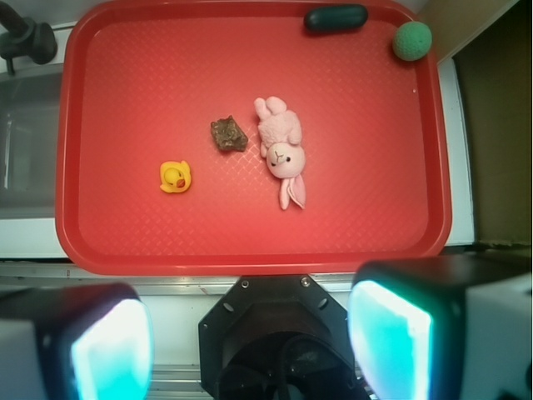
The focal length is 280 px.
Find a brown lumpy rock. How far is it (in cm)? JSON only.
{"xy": [230, 134], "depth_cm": 26.9}
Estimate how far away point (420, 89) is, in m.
0.302
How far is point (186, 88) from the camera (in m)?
0.296
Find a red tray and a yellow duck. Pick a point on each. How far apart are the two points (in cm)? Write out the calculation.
Red tray: pixel (125, 67), depth ≈ 29.5 cm
Yellow duck: pixel (176, 177), depth ≈ 27.5 cm
Difference in the image plane ≈ 14.1 cm
Depth difference = 29.5 - 27.5 = 2.0 cm
Straight-line distance = √(difference in the image plane² + depth difference²) = √(14.1² + 2.0²) = 14.2 cm
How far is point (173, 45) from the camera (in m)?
0.298
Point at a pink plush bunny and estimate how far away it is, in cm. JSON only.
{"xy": [281, 148], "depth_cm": 26.4}
